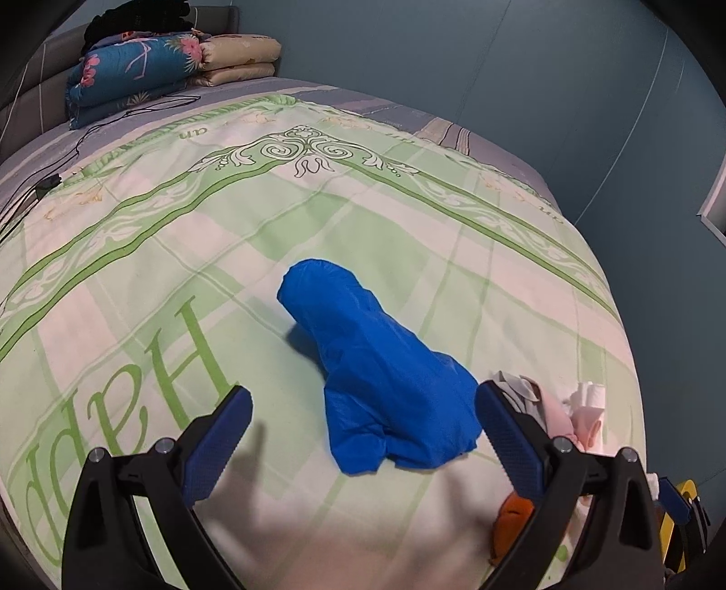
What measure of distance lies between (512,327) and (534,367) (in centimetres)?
4.5

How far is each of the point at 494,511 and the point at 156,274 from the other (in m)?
0.295

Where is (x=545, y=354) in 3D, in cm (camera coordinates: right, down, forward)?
(17.3, 4.3, 22.2)

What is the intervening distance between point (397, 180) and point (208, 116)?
17.57 inches

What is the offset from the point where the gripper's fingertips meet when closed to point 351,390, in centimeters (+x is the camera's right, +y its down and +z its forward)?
(-0.6, 0.6, 0.3)

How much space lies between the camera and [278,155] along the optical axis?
0.344m

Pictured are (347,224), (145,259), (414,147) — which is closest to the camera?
(145,259)

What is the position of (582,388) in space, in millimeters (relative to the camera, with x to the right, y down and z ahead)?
(173, 63, 163)

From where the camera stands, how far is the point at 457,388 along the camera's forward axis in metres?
0.142

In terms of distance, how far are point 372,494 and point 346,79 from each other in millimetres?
1809

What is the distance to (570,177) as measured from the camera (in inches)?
42.25

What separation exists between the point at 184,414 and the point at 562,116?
169.8cm

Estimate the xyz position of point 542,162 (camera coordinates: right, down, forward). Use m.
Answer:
(0.957, -0.778, 1.110)

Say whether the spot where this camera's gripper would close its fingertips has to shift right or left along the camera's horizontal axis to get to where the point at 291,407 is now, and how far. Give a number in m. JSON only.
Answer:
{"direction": "left", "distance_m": 0.040}

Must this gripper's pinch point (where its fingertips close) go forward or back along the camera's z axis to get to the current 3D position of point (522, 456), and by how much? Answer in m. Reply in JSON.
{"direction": "back", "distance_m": 0.063}

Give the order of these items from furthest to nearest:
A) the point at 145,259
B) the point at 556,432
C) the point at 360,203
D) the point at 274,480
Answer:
1. the point at 360,203
2. the point at 145,259
3. the point at 556,432
4. the point at 274,480

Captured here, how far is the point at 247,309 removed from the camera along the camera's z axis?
0.589 ft

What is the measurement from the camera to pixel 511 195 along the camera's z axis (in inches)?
17.37

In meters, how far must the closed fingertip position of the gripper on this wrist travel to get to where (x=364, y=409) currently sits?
0.016

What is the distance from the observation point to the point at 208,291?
0.179m

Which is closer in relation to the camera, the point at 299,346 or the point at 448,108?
the point at 299,346

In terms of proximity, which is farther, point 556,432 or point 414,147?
point 414,147

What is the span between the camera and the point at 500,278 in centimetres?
27.6

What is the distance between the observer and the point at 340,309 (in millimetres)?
134

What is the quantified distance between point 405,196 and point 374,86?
1414 millimetres

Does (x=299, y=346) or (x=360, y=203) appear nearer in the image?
(x=299, y=346)

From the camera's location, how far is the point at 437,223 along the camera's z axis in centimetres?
31.4
